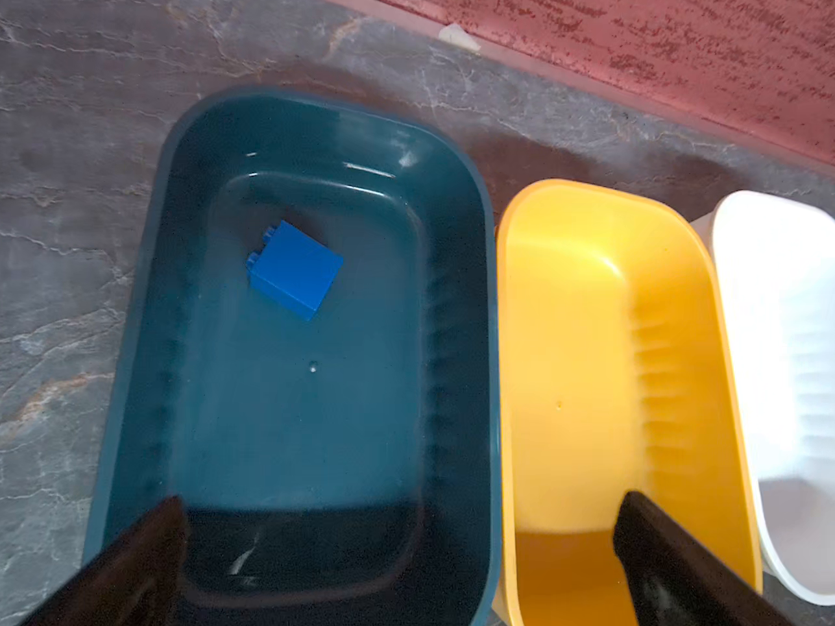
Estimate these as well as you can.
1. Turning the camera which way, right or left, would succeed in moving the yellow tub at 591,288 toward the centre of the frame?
right
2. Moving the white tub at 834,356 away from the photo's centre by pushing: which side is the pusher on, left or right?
left
